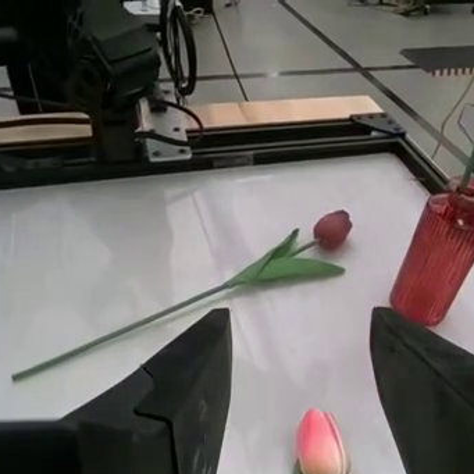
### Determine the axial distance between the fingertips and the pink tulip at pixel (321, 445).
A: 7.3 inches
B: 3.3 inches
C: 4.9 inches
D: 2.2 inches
C

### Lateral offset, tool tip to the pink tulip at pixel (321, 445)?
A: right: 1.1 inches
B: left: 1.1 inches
A

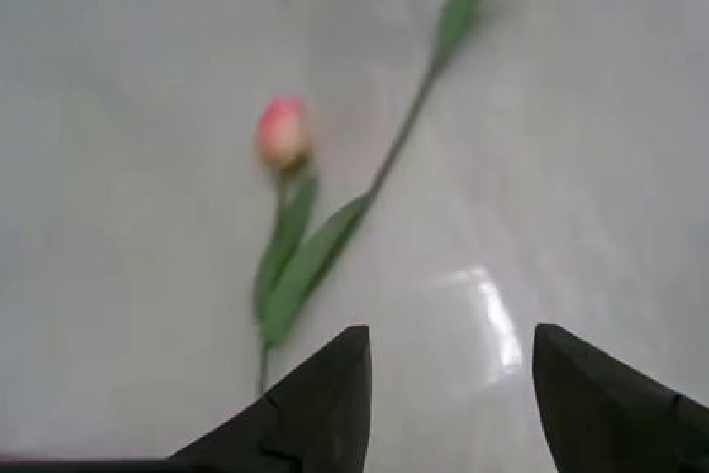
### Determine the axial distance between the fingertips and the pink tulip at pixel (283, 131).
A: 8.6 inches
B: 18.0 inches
A

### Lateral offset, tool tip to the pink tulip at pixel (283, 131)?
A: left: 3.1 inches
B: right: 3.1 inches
A

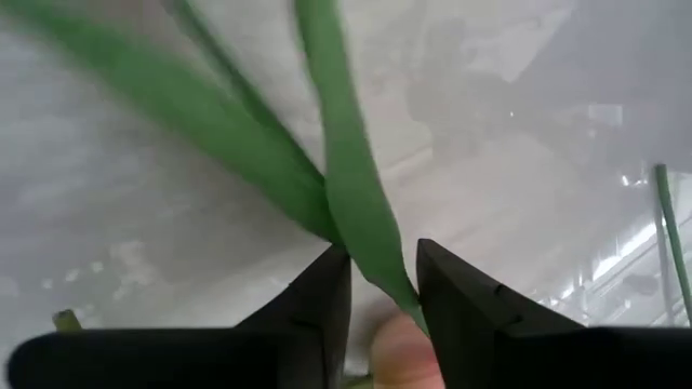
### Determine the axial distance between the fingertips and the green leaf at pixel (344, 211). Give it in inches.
0.5 inches.

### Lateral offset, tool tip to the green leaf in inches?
Left: 0.5 inches.

